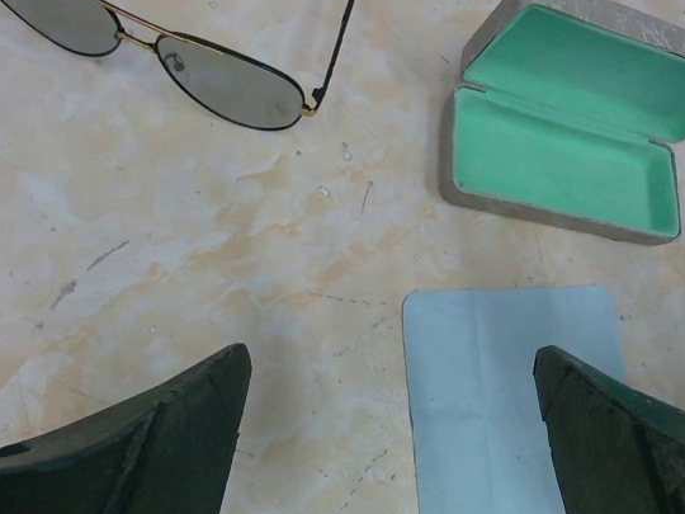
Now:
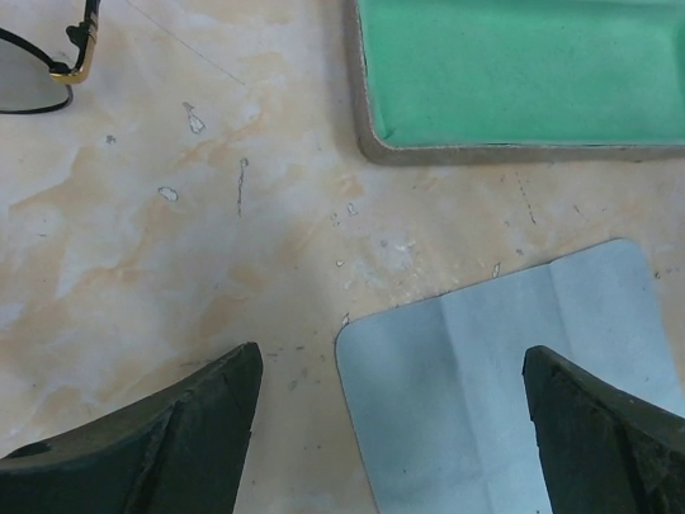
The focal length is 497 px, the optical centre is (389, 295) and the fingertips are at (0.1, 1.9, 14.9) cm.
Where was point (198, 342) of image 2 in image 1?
[323, 283]
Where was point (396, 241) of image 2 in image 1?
[452, 252]
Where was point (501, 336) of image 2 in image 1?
[510, 329]
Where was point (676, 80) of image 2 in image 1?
[645, 194]
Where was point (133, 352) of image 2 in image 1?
[285, 278]
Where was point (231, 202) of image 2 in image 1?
[358, 205]
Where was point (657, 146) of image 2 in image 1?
[628, 228]
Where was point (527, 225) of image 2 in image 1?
[537, 263]
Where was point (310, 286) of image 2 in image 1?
[396, 266]
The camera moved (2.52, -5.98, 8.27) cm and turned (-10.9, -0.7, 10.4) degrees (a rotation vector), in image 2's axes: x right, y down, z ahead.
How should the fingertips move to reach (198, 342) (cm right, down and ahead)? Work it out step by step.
Same point in image 1: (323, 283)
Lens distortion: small
Without the rotation = (323, 283) rotated by (10.9, 0.7, -10.4) degrees = (318, 199)
Parallax in y = 199 - 342 = -143 px
Pixels from centre = 199 - 295 = -96 px
Depth = (focal length · move down - pixels from centre · move ahead) / parallax = (497 · (-5.98) - (-96) · 8.27) / (-143) = (-2972.06 - (-793.92)) / (-143) = -2178.14 / (-143) = 15.2 cm
Right of the camera = (x - centre x) · depth / focal length = (198 - 389) · 15.2 / 497 = -5.8 cm
Down from the camera = (y - centre y) · depth / focal length = (342 - 295) · 15.2 / 497 = 1.4 cm
Offset = (right, down, depth) - fingertips = (-5.8, 1.4, 15.2) - (0.1, 1.9, 14.9) = (-5.9, -0.5, 0.3) cm
Would closing now pinch that exact spot? no
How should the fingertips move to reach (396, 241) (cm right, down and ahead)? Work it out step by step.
Same point in image 1: (452, 252)
Lens distortion: small
Without the rotation = (452, 252) rotated by (10.9, 0.7, -10.4) degrees = (443, 142)
Parallax in y = 142 - 241 = -99 px
Pixels from centre = 142 - 295 = -153 px
Depth = (focal length · move down - pixels from centre · move ahead) / parallax = (497 · (-5.98) - (-153) · 8.27) / (-99) = (-2972.06 - (-1265.31)) / (-99) = -1706.75 / (-99) = 17.2 cm
Right of the camera = (x - centre x) · depth / focal length = (396 - 389) · 17.2 / 497 = 0.2 cm
Down from the camera = (y - centre y) · depth / focal length = (241 - 295) · 17.2 / 497 = -1.9 cm
Offset = (right, down, depth) - fingertips = (0.2, -1.9, 17.2) - (0.1, 1.9, 14.9) = (0.1, -3.8, 2.3) cm
Would closing now pinch that exact spot? no
